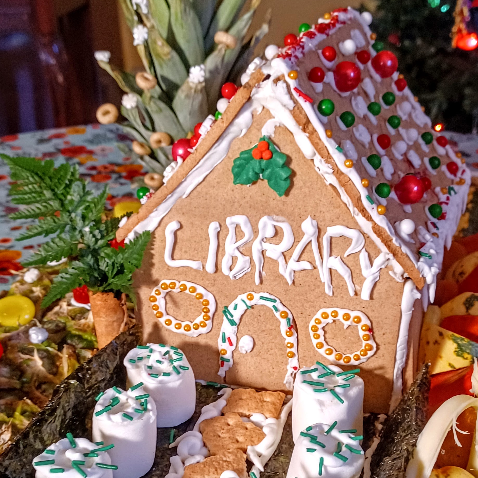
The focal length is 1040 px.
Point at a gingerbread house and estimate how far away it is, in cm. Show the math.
Pixel: (302, 218)
Endpoints: (230, 384), (383, 49)
Apparent span = √((383 − 230)² + (384 − 49)²) = 368 px
True span ≈ 18.6 cm
Distance from the camera = focal length × true span / apparent span = 1040 × 18.6 / 368 = 52.6 cm
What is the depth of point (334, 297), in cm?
52.3
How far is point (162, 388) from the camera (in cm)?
50.9
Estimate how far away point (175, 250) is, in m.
0.539
